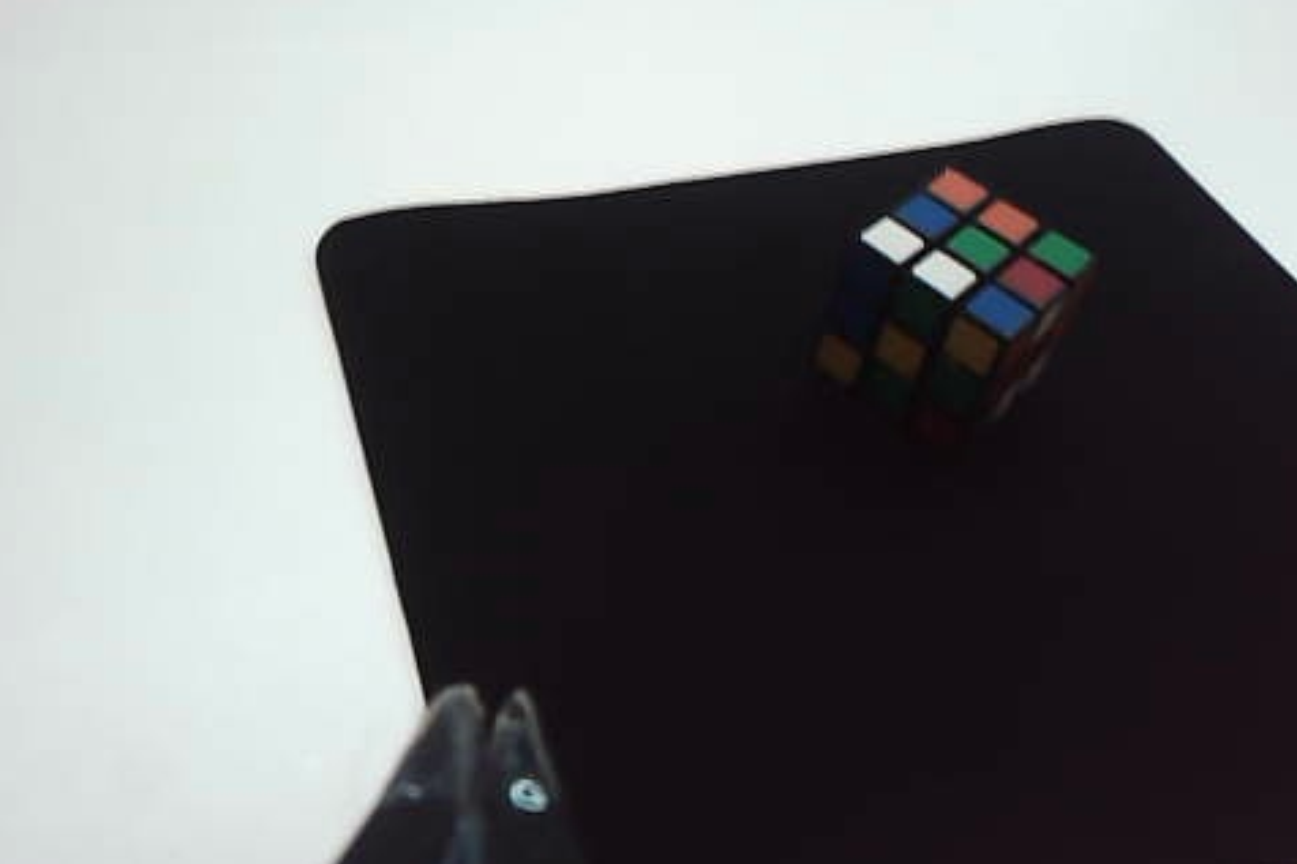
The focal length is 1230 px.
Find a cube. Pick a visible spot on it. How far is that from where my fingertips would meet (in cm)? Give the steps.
Where the fingertips would meet: at (485, 747), depth: about 9.5 cm
Cube: at (955, 301), depth: about 36.7 cm
Ahead = object depth - fingertip depth = 36.7 - 9.5 = 27.2 cm
Right of the fingertips: about 11.3 cm
Down from the fingertips: about -2.3 cm
Total distance = sqrt(ahead^2 + right^2 + down^2) = sqrt(27.2^2 + 11.3^2 + (-2.3)^2) = 29.5 cm
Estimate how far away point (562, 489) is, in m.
0.37
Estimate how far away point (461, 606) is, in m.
0.34
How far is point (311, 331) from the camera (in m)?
0.41
